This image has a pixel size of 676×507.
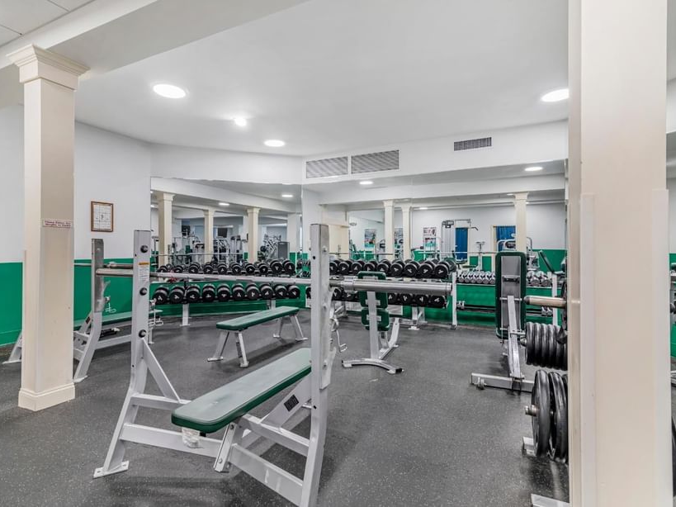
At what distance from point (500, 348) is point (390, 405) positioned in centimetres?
185

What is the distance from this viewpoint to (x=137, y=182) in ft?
14.2

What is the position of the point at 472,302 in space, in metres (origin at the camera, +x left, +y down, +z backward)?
(-1.92, 0.70, -4.57)

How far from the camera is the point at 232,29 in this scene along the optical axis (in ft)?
6.90

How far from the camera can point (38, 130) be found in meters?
2.02

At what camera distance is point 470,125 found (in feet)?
12.4

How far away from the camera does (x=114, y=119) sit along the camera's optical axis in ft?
11.7

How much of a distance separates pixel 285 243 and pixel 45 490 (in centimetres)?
465

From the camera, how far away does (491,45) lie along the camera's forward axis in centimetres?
228

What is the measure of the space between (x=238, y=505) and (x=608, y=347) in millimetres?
1387

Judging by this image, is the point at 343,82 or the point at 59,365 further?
the point at 343,82

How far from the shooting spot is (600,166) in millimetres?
705

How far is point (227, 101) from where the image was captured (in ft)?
10.3

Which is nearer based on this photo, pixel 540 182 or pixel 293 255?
pixel 540 182

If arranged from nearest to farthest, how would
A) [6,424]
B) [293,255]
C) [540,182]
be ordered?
1. [6,424]
2. [540,182]
3. [293,255]

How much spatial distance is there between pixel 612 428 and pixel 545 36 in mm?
2513

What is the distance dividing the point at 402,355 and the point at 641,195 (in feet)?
9.13

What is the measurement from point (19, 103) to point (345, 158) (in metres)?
3.65

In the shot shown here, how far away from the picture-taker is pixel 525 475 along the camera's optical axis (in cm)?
148

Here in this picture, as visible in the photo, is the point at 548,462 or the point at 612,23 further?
the point at 548,462

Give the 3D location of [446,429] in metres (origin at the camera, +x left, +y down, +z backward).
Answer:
(-0.63, 1.02, -1.84)

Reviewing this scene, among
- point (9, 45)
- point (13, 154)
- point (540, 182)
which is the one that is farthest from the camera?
point (540, 182)

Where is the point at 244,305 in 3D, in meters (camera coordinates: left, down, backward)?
(1.49, 0.83, -5.06)
